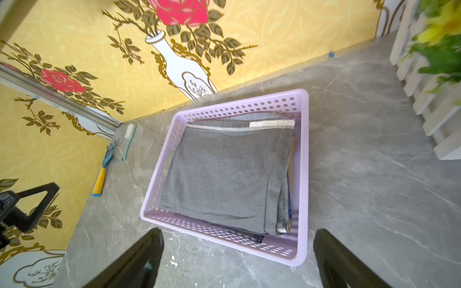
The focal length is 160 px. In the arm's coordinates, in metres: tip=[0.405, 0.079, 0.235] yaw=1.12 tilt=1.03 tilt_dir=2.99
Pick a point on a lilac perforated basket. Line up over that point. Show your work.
Lilac perforated basket: at (288, 245)
Spot straight below the gripper: (296, 239)
Gap right in the image ~ -0.013 m
Gap up in the image ~ -0.008 m
Image right, in the arm's axes = (cos(yaw), sin(yaw)) = (cos(1.12), sin(1.12)) = (0.436, 0.900)
Image up, in the arm's axes = (-sin(yaw), cos(yaw)) = (-0.900, 0.436)
Move = gap right * image right + gap up * image up = -0.013 * (0.436, 0.900) + (-0.008) * (-0.900, 0.436) = (0.002, -0.015) m
Goal = tip + move = (0.405, 0.079) + (0.002, -0.015) = (0.407, 0.064) m
Distance to move = sqrt(0.002**2 + (-0.015)**2) = 0.015 m
Lined up to begin with (within 0.02 m)? 0.015 < 0.02, so yes
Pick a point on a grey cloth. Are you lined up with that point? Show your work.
Grey cloth: at (226, 177)
Spot straight below the gripper: (296, 239)
Gap right in the image ~ -0.099 m
Gap up in the image ~ 0.095 m
Image right, in the arm's axes = (cos(yaw), sin(yaw)) = (cos(1.12), sin(1.12)) = (0.436, 0.900)
Image up, in the arm's axes = (-sin(yaw), cos(yaw)) = (-0.900, 0.436)
Move = gap right * image right + gap up * image up = -0.099 * (0.436, 0.900) + 0.095 * (-0.900, 0.436) = (-0.129, -0.048) m
Goal = tip + move = (0.405, 0.079) + (-0.129, -0.048) = (0.276, 0.031) m
Distance to move = sqrt((-0.129)**2 + (-0.048)**2) = 0.138 m
Lined up (within 0.02 m)? 0.138 >= 0.02, so no
